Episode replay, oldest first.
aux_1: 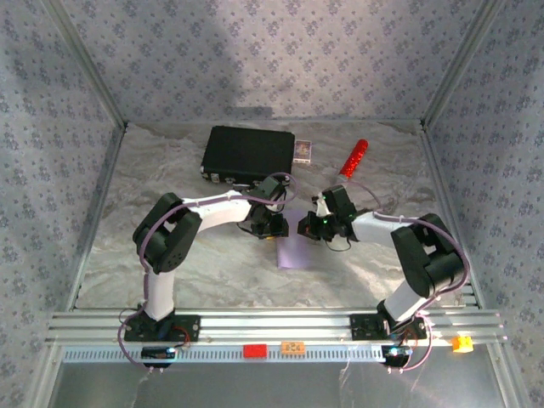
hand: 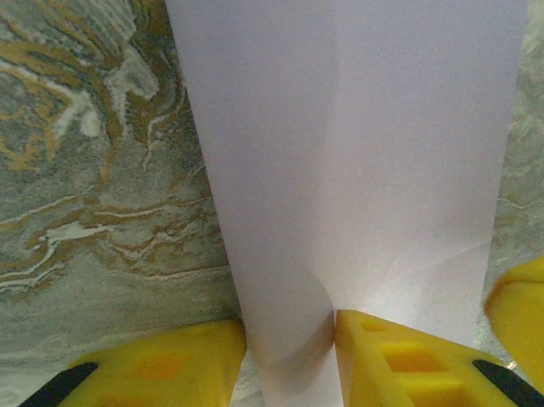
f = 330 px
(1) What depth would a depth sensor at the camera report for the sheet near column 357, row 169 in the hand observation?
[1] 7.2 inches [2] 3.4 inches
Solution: 2
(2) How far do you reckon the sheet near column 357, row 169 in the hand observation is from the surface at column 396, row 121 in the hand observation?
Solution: 0.6 inches
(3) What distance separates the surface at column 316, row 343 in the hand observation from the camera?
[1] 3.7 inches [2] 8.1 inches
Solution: 1
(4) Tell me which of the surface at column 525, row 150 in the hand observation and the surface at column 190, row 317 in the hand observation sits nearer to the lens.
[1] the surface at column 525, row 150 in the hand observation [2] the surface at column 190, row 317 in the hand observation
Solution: 2
